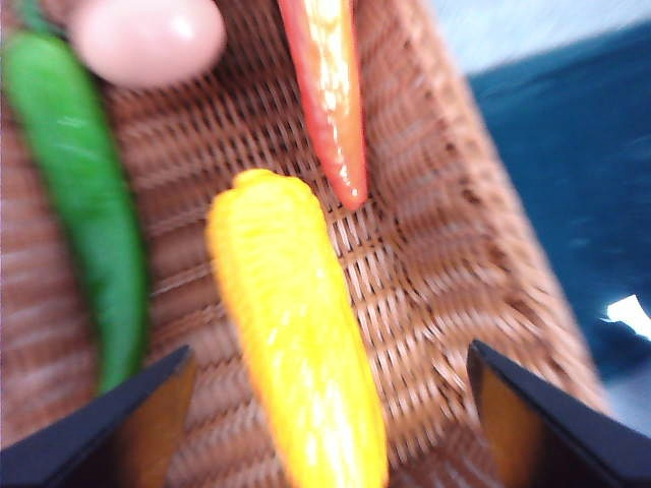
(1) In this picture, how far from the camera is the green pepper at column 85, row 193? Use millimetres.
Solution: 185 millimetres
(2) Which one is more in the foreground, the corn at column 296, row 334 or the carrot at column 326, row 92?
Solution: the corn
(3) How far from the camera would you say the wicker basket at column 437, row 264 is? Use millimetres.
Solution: 200 millimetres
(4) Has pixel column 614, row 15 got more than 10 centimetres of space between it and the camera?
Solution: yes
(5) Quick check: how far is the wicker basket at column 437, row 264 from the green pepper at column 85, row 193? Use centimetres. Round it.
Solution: 15 centimetres
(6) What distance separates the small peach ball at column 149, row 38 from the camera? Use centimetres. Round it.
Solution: 19 centimetres
